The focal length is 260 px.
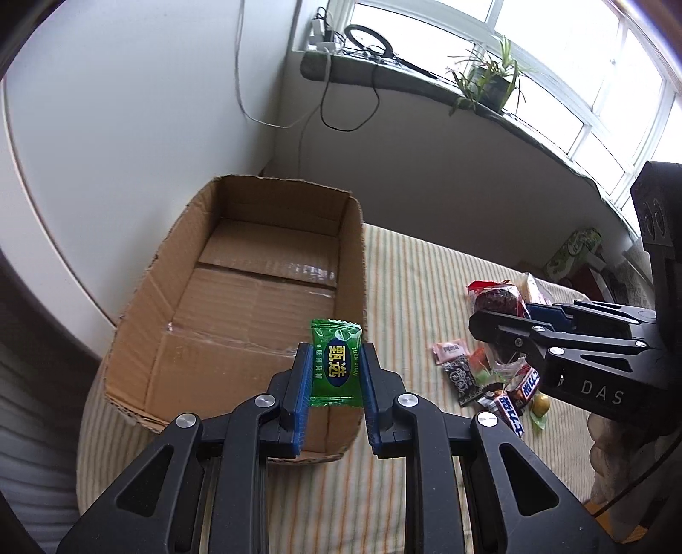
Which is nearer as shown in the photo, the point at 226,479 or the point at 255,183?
the point at 226,479

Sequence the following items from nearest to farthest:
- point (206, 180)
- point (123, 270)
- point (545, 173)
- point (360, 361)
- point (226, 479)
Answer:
1. point (226, 479)
2. point (360, 361)
3. point (123, 270)
4. point (206, 180)
5. point (545, 173)

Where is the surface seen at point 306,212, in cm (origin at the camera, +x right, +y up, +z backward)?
(-3.4, 8.2, -29.1)

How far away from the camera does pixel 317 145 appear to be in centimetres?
61.1

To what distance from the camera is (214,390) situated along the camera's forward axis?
17.8cm

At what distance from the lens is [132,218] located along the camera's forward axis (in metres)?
0.198

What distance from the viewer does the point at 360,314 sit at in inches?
7.47

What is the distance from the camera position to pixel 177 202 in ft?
0.916

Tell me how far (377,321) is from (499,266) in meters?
0.256

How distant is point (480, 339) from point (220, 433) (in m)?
0.141

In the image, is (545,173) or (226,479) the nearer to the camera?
(226,479)

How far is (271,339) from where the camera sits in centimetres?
21.8

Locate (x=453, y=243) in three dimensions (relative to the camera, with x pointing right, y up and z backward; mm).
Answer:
(394, 135, -816)

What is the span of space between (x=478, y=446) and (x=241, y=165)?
54.1cm

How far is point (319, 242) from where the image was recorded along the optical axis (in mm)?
300

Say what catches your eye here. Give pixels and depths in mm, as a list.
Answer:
- cardboard box (239, 298): 236 mm

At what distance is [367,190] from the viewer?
70.1cm

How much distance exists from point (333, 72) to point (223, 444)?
2.189 feet
